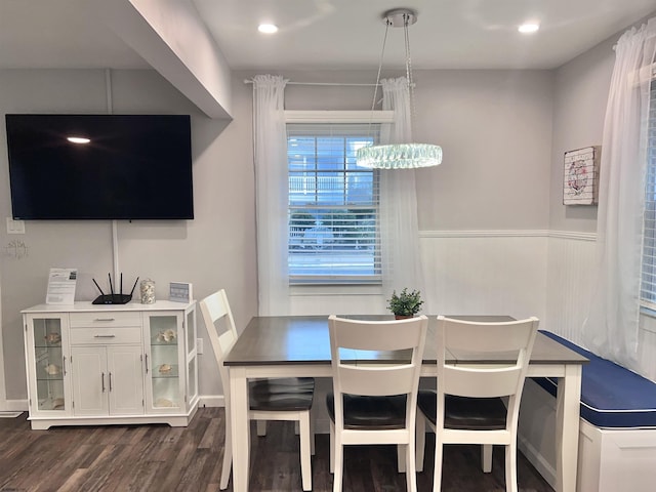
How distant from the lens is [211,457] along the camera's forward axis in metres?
2.63

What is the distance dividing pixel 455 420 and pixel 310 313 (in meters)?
1.54

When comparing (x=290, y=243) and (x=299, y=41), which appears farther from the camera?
(x=290, y=243)

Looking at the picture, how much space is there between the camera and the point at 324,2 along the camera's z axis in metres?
2.21

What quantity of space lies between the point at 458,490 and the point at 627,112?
2305mm

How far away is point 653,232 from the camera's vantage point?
237 centimetres

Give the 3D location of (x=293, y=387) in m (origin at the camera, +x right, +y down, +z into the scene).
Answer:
(-0.20, 0.83, 2.45)

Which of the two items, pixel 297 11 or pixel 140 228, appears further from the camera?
pixel 140 228

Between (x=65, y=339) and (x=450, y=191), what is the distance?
3.06 m

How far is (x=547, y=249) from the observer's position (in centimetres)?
339

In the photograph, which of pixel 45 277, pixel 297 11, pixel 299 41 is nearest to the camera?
pixel 297 11

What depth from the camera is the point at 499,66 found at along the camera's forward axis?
323 cm

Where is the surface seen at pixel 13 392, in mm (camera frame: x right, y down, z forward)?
(-2459, 1143, 3287)

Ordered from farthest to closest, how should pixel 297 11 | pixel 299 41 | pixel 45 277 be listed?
pixel 45 277
pixel 299 41
pixel 297 11

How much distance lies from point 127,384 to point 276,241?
1470 millimetres

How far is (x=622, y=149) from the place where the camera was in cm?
238

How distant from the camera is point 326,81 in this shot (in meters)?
3.26

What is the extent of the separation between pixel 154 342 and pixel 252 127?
1773 millimetres

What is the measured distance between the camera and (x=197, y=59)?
2238 mm

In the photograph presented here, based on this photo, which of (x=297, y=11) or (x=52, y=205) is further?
(x=52, y=205)

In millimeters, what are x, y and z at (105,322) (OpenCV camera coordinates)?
(-1572, 538, 2961)

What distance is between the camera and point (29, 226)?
3195 millimetres

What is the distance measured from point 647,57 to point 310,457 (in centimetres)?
283
